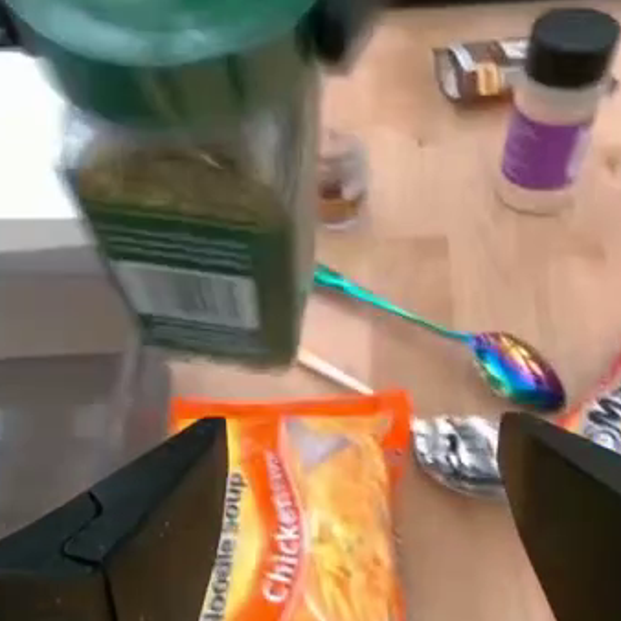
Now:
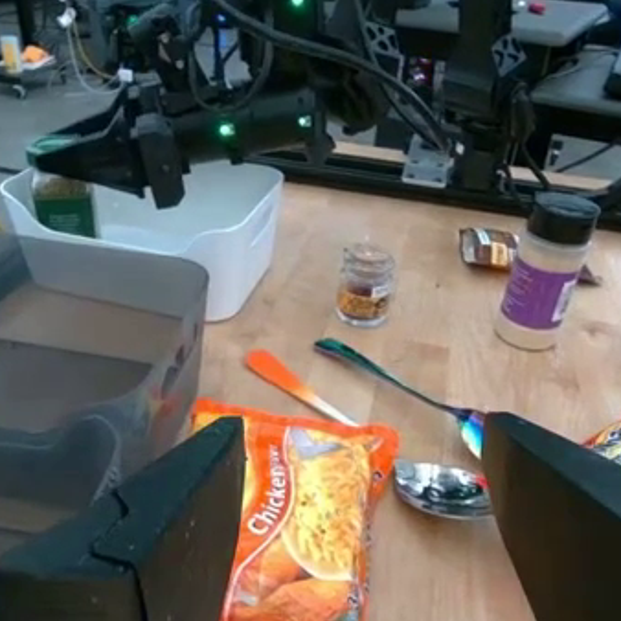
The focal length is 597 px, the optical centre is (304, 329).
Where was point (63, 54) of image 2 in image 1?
out of view
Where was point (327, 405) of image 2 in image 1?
[320, 359]
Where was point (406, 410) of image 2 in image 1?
[411, 340]
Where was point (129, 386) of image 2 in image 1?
[99, 394]
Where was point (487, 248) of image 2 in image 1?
[473, 76]
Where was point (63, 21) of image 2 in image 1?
out of view
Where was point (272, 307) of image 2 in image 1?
hidden
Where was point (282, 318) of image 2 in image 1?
hidden
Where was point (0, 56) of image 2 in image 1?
out of view
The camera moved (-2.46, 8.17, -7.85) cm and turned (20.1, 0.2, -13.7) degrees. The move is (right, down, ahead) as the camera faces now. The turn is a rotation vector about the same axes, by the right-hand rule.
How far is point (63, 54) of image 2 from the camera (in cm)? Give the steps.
Same point in image 1: out of view, so can't triangulate
Depth ≈ 413.4 cm
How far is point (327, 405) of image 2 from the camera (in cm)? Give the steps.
Same point in image 1: (320, 359)
Lens distortion: small
Without the rotation = (320, 359) rotated by (-20.1, -0.2, 13.7) degrees = (284, 583)
Shift in y = 583 - 405 = 178 px
Pixels from centre = 583 - 329 = 254 px
Depth = (focal length · move down - pixels from centre · move ahead) / shift = (597 · 8.17 - 254 · (-7.85)) / 178 = (4877.49 - (-1993.9)) / 178 = 6871.39 / 178 = 38.6 cm
